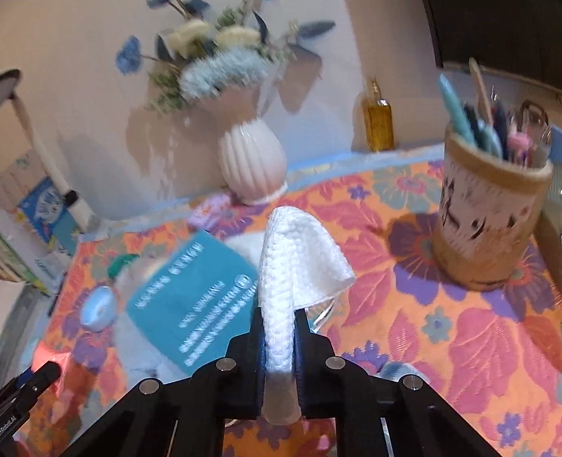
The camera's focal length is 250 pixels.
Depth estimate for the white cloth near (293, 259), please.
0.126 meters
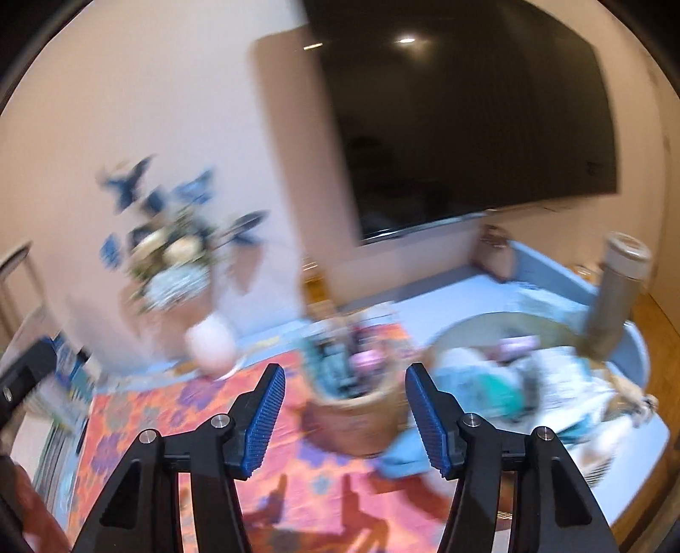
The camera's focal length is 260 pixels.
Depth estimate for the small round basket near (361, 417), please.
0.216 meters
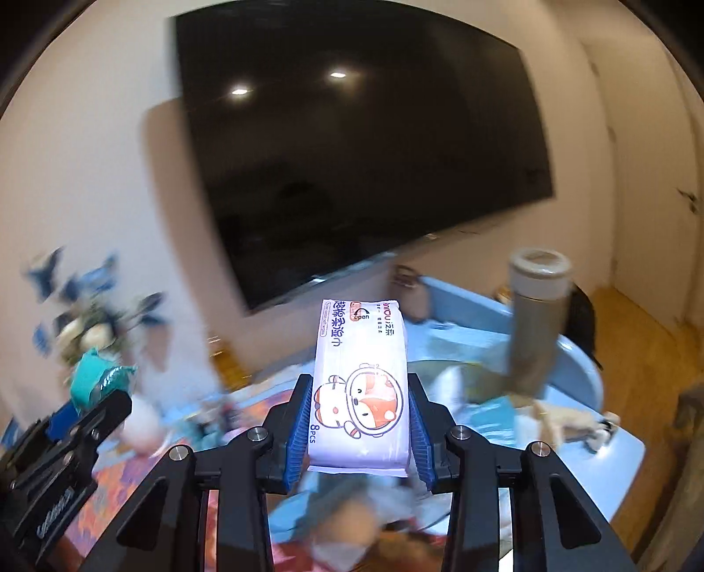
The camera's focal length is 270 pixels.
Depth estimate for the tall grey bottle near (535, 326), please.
0.242 meters
